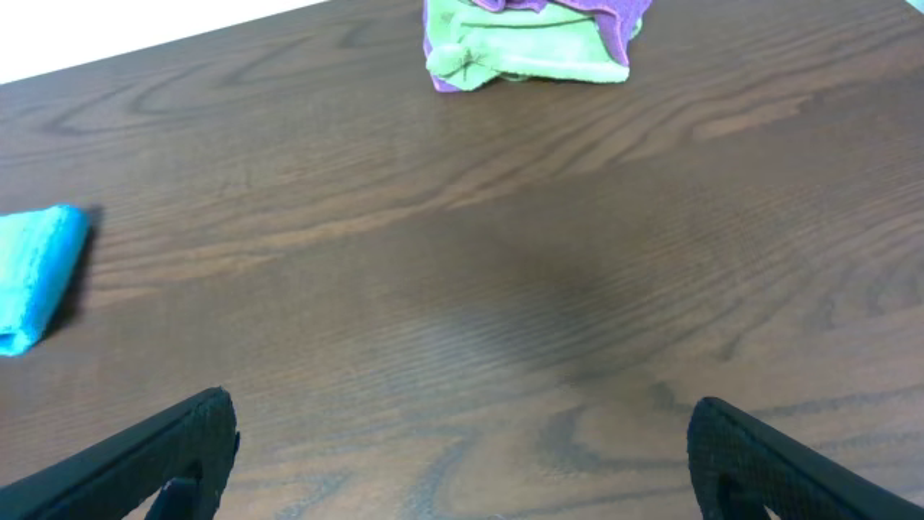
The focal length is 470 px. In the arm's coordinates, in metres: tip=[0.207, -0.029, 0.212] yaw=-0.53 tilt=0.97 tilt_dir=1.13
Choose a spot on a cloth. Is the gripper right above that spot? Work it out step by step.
Cloth: pixel (44, 236)
Spot straight below the gripper: (503, 499)
Offset right in the picture: about -0.359 m
Offset up in the picture: about 0.185 m
Picture right, in the arm's axes = (cos(yaw), sin(yaw)) = (cos(-0.53), sin(-0.53)) = (0.863, -0.506)
Picture up, in the arm's axes = (-sin(yaw), cos(yaw)) = (0.506, 0.863)
Move = offset right * picture right + offset up * picture up = -0.359 * (0.863, -0.506) + 0.185 * (0.506, 0.863) = (-0.216, 0.341) m
Goal = tip + move = (0.207, -0.029) + (-0.216, 0.341) = (-0.009, 0.312) m
Distance to move = sqrt((-0.216)^2 + 0.341^2) = 0.404 m
Lined up (within 0.02 m)? 0.404 >= 0.02, so no
